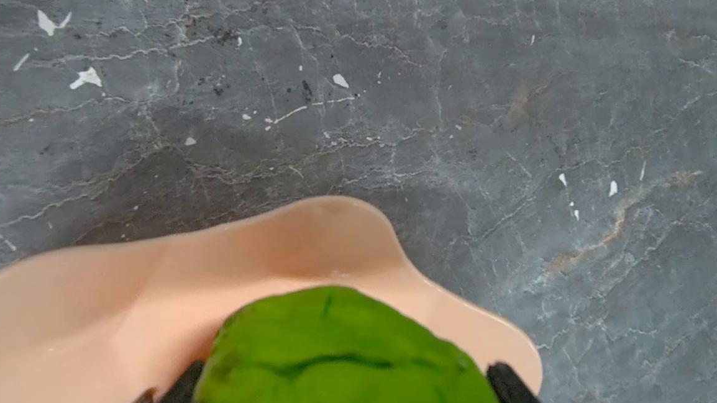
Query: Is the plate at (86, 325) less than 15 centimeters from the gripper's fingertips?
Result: yes
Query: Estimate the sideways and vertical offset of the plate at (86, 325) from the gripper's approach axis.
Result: left by 8.4 centimeters, down by 2.2 centimeters
